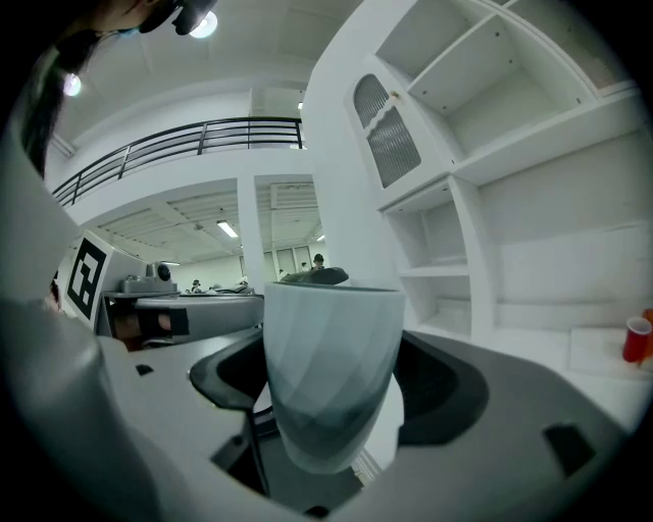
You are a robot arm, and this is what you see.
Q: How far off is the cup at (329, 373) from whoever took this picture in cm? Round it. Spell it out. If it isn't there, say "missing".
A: seven centimetres
